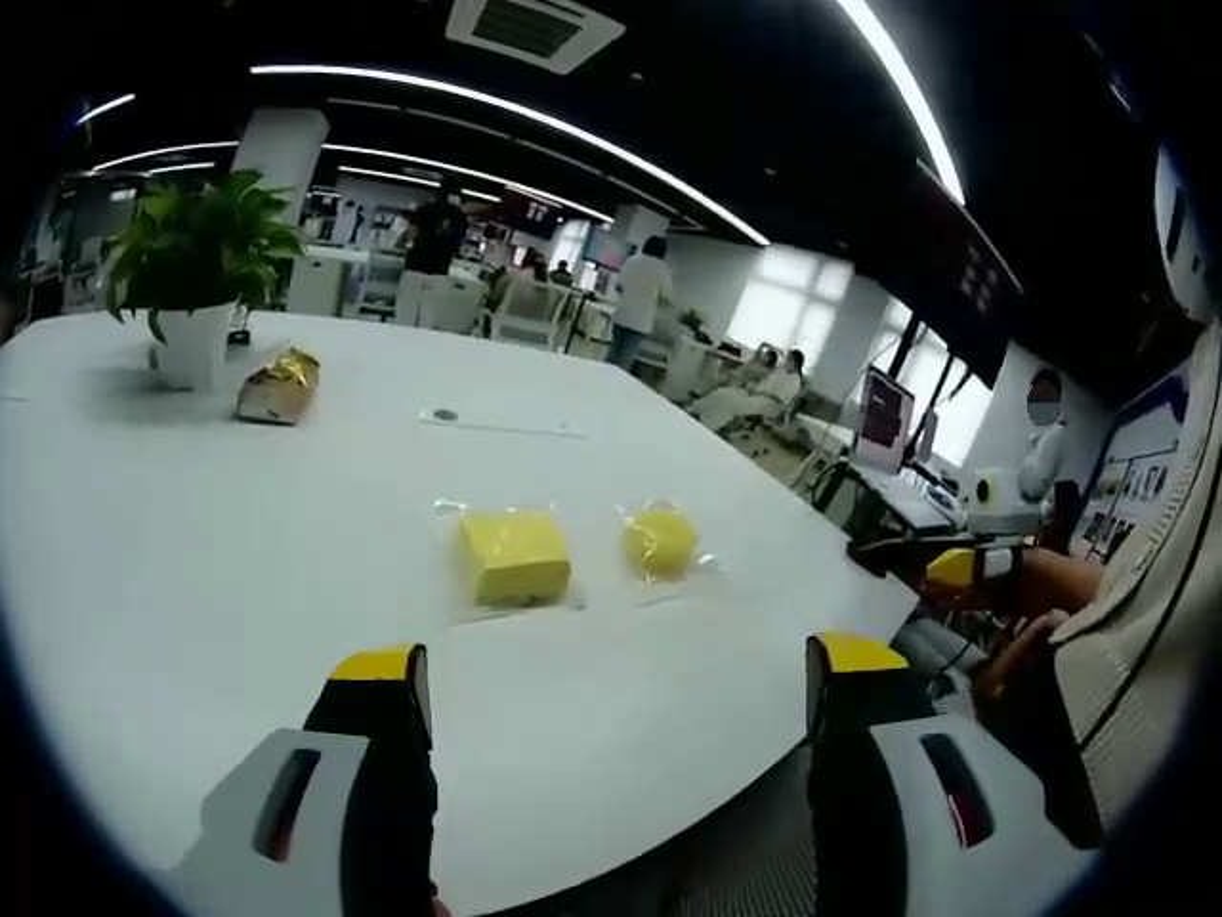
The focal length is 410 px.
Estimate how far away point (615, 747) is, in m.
0.229
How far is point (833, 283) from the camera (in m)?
4.486
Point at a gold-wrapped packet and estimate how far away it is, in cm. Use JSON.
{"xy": [277, 392], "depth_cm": 37.2}
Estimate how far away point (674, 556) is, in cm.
43.4
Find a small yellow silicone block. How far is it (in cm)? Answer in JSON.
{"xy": [516, 553], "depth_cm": 32.3}
